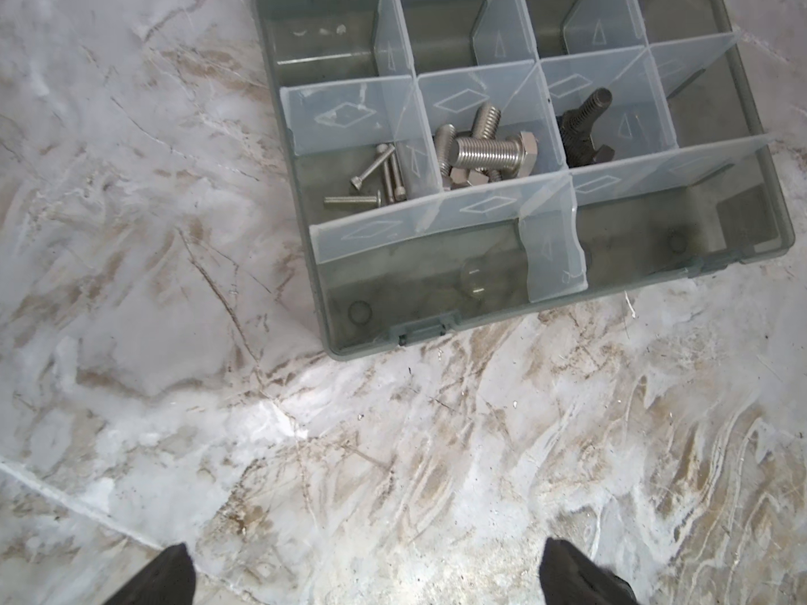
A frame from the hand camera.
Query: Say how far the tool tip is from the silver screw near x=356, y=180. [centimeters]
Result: Roughly 21.5 cm
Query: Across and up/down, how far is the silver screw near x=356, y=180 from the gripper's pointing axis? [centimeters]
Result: 0.5 cm to the left, then 6.8 cm up
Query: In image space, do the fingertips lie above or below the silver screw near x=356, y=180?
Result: Below
